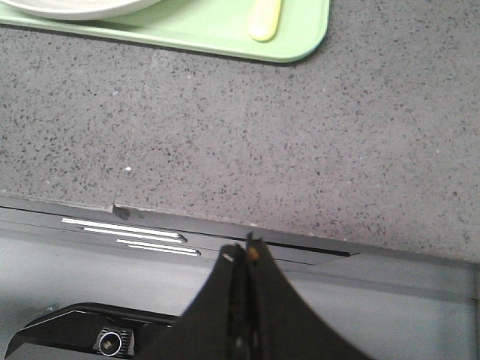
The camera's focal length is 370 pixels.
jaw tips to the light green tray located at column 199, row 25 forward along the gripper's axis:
0.217 m
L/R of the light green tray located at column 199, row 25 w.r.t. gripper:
Left
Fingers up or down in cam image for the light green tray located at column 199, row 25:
Up
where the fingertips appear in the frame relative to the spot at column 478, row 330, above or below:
Above
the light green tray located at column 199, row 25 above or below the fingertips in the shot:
Above
